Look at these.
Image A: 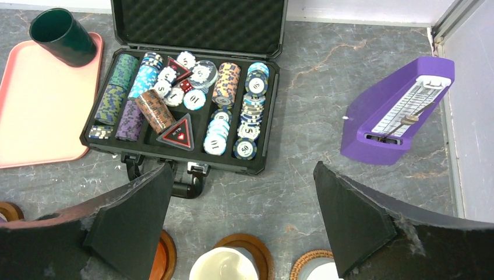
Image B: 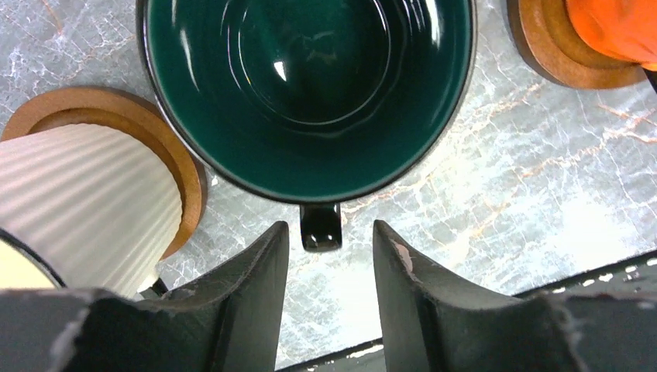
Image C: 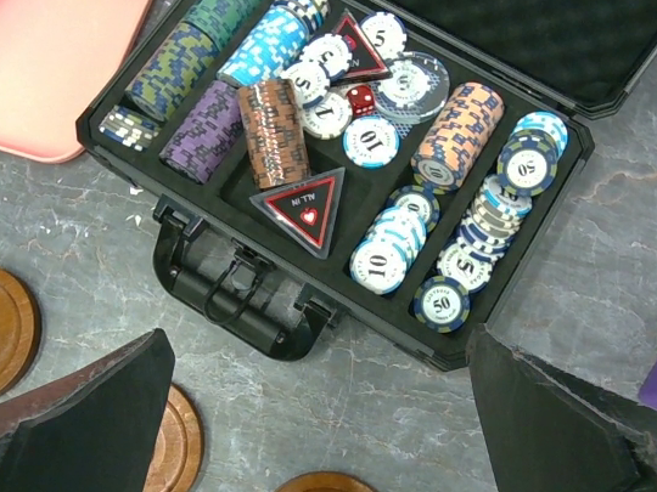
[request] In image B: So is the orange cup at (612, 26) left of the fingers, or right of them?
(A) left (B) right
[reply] B
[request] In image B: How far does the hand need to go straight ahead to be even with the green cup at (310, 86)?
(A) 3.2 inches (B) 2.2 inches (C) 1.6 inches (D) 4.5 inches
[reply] B
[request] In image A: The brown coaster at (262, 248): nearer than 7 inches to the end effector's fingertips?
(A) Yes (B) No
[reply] B
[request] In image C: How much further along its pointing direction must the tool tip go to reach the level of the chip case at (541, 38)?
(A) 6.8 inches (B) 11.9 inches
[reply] B
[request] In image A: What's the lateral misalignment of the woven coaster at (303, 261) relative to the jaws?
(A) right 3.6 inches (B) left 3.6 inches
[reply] A
